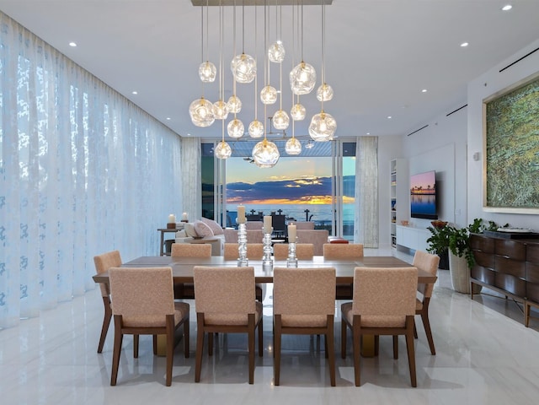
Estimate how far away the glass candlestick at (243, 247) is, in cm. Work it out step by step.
Edge pixels: (243, 223), (242, 266)
Actual span: about 39.5 cm
Span in the image = sqrt((243 - 242)^2 + (266 - 223)^2) = 43 px
Focal length: about 360 px
Depth = focal length * actual span / span in the image = 360 * 39.5 / 43 = 330.7 cm
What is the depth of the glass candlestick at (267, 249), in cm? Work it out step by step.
Edge pixels: (270, 228), (270, 270)
Actual span: about 38.1 cm
Span in the image = 270 - 228 = 42 px
Depth = focal length * actual span / span in the image = 360 * 38.1 / 42 = 326.6 cm
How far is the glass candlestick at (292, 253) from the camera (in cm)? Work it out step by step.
Edge pixels: (292, 242), (292, 267)
Actual span: about 22.5 cm
Span in the image = 267 - 242 = 25 px
Depth = focal length * actual span / span in the image = 360 * 22.5 / 25 = 324.0 cm
